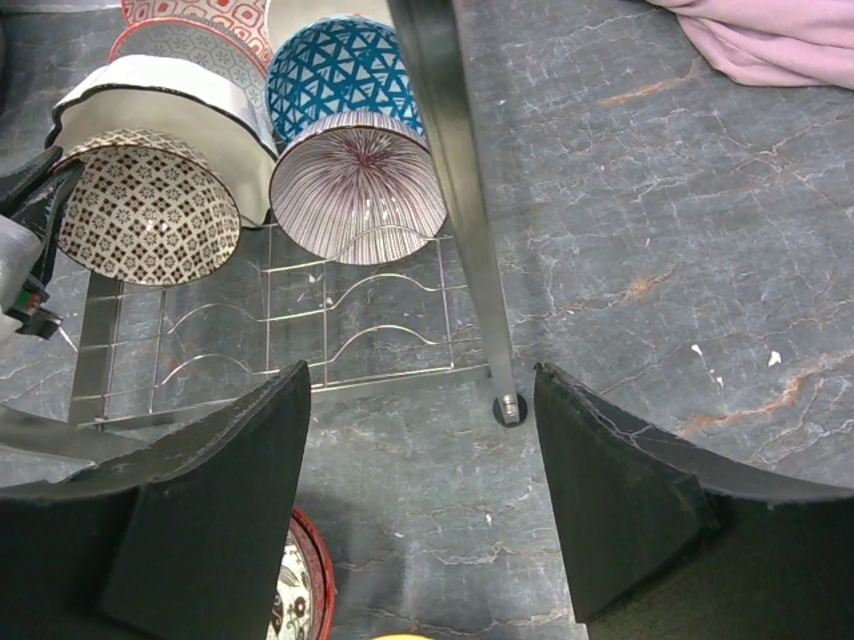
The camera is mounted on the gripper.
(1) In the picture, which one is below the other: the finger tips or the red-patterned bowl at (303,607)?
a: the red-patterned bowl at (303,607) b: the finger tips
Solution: a
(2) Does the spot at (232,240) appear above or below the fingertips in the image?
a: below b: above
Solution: b
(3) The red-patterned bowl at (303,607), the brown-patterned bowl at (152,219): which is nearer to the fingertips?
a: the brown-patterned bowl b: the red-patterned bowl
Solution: b
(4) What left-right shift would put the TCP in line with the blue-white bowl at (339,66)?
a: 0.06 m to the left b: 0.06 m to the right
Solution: a
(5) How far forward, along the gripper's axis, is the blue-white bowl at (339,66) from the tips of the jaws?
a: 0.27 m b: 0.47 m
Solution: a
